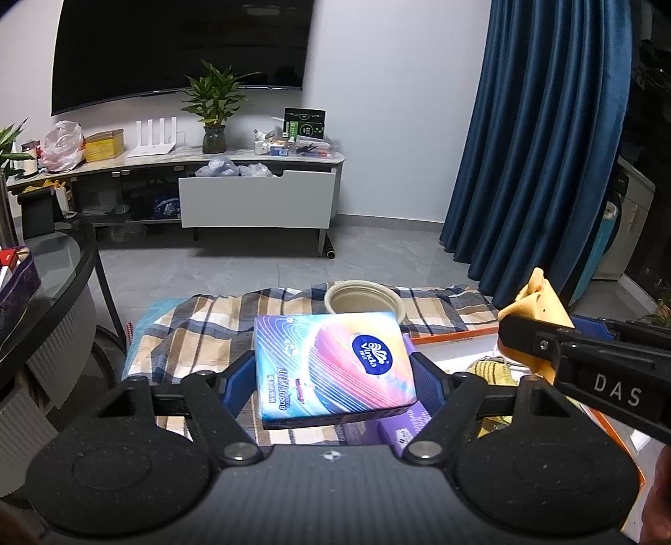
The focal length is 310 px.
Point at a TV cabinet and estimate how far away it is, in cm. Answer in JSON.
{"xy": [256, 201], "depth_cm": 114.8}
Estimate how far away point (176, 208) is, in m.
1.223
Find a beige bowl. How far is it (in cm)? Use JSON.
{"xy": [363, 299], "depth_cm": 36.9}
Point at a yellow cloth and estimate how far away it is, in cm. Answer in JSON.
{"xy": [539, 302], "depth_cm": 14.1}
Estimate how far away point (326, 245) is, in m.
1.497
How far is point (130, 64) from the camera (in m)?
0.987
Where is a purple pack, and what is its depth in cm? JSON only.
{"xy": [399, 428], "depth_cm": 21.2}
